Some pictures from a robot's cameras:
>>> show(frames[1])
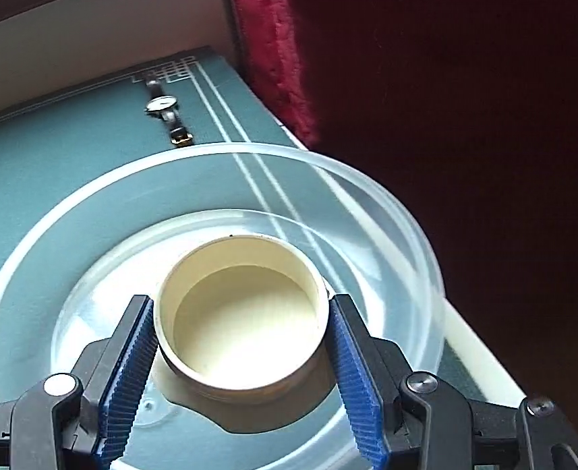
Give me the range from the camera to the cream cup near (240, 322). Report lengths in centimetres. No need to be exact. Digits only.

12

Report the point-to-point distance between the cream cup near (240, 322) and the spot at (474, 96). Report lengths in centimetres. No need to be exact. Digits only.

36

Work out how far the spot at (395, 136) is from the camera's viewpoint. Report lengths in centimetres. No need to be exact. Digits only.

37

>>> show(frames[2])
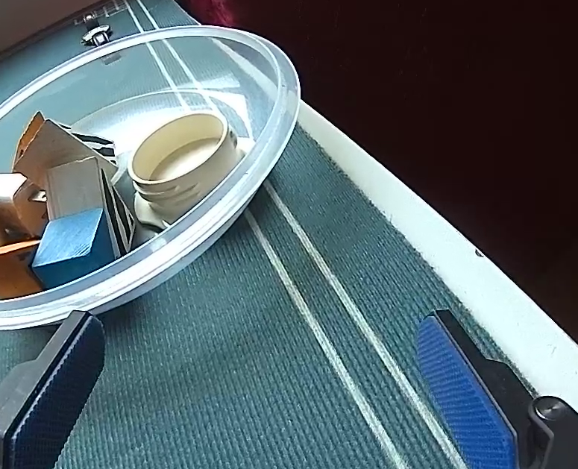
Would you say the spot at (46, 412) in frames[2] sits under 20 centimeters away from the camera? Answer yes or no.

yes

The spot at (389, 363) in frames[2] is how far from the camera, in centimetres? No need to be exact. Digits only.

14

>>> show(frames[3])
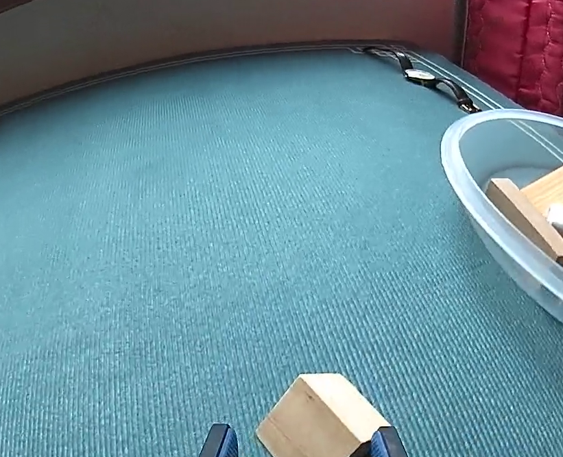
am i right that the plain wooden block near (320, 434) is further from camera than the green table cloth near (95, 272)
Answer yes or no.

no

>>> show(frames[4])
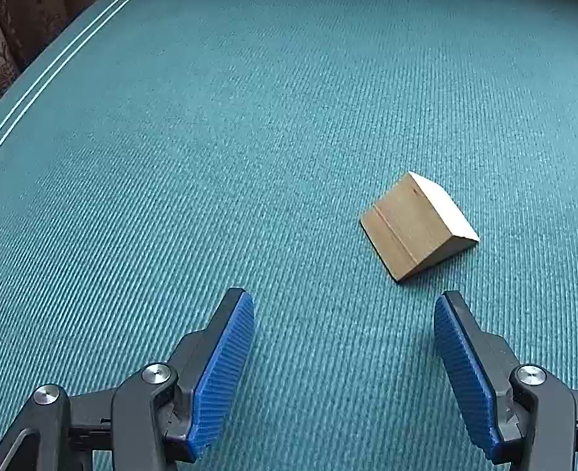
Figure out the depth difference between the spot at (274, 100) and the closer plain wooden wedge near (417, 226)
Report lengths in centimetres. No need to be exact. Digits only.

6

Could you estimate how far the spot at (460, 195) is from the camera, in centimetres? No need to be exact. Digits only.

15

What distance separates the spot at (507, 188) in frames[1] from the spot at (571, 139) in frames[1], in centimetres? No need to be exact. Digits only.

15

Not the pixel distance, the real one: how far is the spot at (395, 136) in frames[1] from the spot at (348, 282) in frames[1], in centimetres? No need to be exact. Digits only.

20

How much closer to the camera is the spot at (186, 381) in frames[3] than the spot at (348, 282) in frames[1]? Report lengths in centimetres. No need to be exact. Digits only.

7

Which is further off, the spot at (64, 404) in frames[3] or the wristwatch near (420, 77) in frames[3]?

wristwatch near (420, 77) in frames[3]

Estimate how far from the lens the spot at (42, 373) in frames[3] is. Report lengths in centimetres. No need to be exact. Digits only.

15

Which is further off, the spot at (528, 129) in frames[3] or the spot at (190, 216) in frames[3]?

spot at (528, 129) in frames[3]

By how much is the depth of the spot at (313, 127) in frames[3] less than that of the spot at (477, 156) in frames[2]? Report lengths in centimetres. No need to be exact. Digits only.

27

